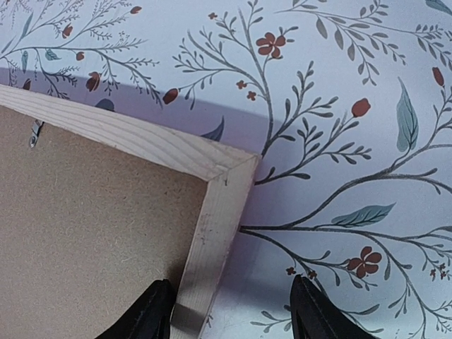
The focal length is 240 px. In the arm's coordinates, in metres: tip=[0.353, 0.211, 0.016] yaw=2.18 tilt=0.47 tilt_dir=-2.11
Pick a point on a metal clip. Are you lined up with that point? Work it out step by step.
Metal clip: at (38, 123)
Where the gripper would land: (234, 281)
Gap right in the picture ≈ -0.118 m
Gap up in the picture ≈ 0.082 m
Picture right, in the arm's axes = (cos(yaw), sin(yaw)) = (cos(2.18), sin(2.18)) = (-0.572, 0.820)
Picture up, in the arm's axes = (-sin(yaw), cos(yaw)) = (-0.820, -0.572)
Move = gap right · picture right + gap up · picture up = -0.118 · (-0.572, 0.820) + 0.082 · (-0.820, -0.572) = (0.000, -0.144) m
Target = tip + move = (0.353, 0.211) + (0.000, -0.144) = (0.353, 0.067) m
Distance to move = √(0.000² + (-0.144)²) = 0.144 m
Lined up (within 0.02 m)? 0.144 ≥ 0.02, so no
